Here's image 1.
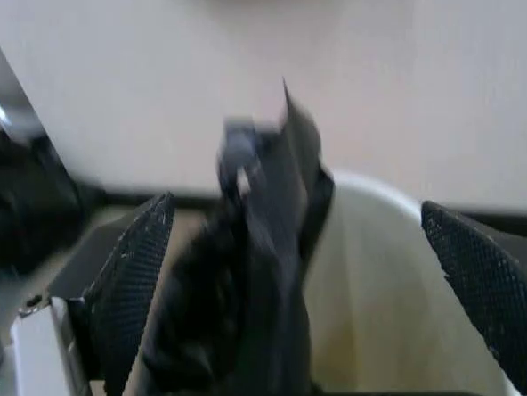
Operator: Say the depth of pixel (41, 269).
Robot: Roughly 64.7 centimetres.
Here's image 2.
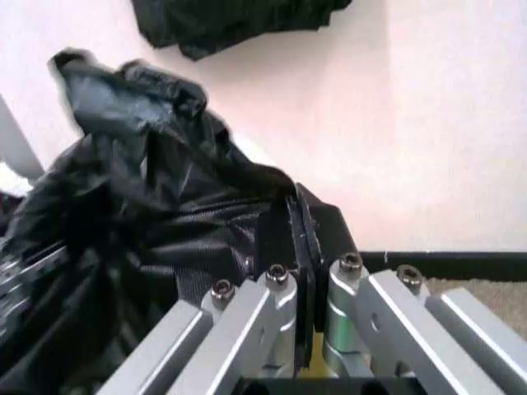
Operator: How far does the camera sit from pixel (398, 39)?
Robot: The depth is 36.6 centimetres.
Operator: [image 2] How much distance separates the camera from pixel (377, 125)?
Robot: 42.6 centimetres or so.
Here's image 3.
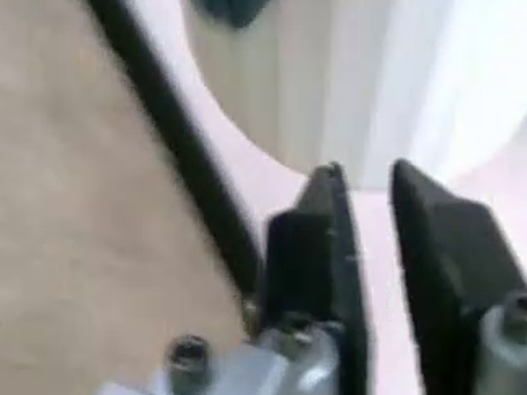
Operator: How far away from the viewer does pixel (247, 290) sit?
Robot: Close to 57.5 centimetres.
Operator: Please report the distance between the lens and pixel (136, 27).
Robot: Somewhere near 65.7 centimetres.
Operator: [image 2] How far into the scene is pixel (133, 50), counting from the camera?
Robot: Maybe 46.5 centimetres.
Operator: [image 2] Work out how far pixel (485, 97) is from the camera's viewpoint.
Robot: That's 37.2 centimetres.
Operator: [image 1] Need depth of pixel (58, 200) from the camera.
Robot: It's 65.8 centimetres away.
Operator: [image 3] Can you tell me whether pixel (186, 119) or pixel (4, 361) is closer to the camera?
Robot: It's pixel (4, 361).
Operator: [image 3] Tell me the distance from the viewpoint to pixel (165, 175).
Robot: Pixel (165, 175) sits about 61.7 centimetres away.
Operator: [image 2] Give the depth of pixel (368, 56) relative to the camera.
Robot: 38.5 centimetres from the camera.
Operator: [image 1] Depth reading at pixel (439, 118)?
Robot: Close to 46.0 centimetres.
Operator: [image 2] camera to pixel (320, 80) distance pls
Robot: Around 41.7 centimetres.
